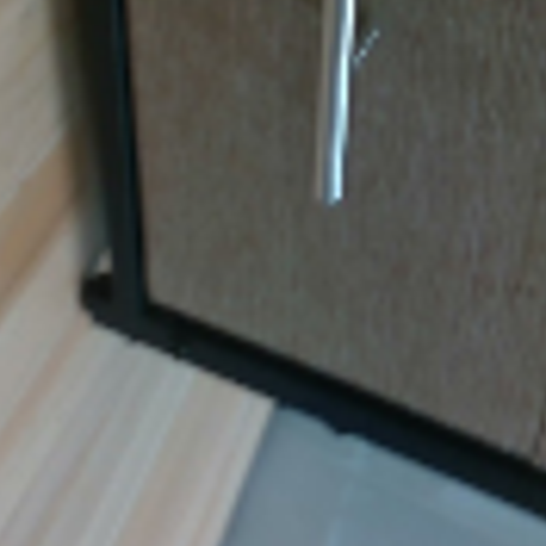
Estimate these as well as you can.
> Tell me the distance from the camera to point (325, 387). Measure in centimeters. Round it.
Approx. 35 centimeters
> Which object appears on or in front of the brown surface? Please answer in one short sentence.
A shiny, silver, rod-like object appears on or in front of the brown surface.
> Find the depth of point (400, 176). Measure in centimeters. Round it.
Approx. 29 centimeters
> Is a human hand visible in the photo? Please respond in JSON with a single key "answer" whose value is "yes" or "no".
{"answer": "no"}
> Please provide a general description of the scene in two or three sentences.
The blurry close-up shows a brown, textured surface bordered by a black edge, with a slender silver object near the top. Pale wood-like surfaces lie along the left side, and a smooth grey-blue area is visible at the bottom.
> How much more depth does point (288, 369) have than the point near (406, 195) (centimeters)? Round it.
Approx. 7 centimeters
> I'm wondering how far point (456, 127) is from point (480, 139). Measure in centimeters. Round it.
Approx. 1 centimeter
